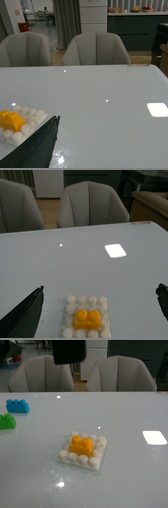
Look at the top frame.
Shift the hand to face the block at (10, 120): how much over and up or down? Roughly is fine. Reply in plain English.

Needs 250 millimetres to the left and 202 millimetres down to point at the block at (10, 120).

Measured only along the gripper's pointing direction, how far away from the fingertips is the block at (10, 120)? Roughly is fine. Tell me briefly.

Roughly 204 millimetres ahead of the tips.

